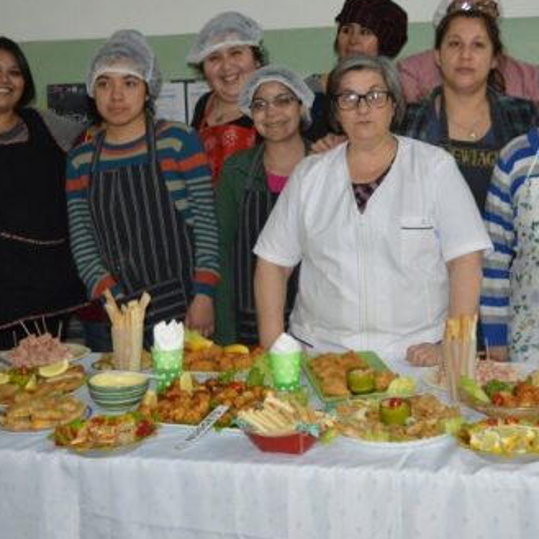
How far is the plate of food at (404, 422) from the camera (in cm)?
234.2
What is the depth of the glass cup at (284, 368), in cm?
262.9
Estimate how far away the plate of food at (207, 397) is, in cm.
254.9
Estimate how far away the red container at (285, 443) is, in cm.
227.0
